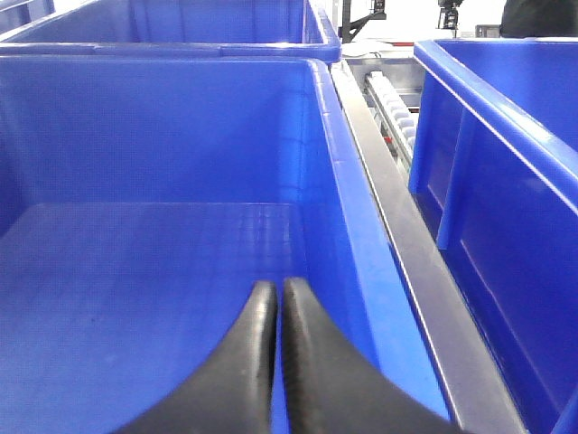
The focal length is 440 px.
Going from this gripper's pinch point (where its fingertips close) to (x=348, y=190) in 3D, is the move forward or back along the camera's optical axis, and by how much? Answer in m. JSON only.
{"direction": "forward", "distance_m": 0.094}

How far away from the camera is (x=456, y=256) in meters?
0.389

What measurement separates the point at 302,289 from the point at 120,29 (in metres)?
0.773

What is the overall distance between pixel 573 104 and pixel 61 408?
53.3 cm

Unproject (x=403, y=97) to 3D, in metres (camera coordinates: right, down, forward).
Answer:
(0.260, -0.210, 0.927)

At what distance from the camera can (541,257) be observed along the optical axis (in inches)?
10.52

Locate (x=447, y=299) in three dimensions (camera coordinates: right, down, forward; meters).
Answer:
(0.128, 0.077, 0.338)

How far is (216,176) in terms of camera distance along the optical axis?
0.471m

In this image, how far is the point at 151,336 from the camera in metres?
0.332

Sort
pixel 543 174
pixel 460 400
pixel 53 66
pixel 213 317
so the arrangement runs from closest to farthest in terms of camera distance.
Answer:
1. pixel 543 174
2. pixel 460 400
3. pixel 213 317
4. pixel 53 66

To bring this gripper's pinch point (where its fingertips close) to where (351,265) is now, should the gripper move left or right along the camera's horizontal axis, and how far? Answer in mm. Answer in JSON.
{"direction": "right", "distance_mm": 28}

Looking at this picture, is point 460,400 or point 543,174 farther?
point 460,400

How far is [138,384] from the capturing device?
0.973 ft

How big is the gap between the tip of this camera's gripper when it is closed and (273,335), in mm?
28

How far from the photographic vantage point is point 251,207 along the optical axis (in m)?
0.478

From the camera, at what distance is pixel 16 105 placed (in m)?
0.429

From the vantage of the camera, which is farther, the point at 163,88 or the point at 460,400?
the point at 163,88

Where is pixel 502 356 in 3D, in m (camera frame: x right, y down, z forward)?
(0.153, 0.109, 0.306)

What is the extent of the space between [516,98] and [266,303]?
45.5 cm

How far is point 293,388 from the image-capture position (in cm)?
8.6

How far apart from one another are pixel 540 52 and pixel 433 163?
147 millimetres

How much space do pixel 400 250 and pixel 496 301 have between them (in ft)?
0.289

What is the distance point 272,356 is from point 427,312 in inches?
10.42

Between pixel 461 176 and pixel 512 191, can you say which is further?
pixel 461 176

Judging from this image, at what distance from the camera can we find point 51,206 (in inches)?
19.03

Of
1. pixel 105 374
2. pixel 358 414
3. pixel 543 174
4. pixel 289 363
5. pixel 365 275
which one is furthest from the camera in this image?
pixel 105 374

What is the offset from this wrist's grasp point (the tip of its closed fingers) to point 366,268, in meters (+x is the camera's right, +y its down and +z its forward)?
(0.032, -0.005, 0.042)
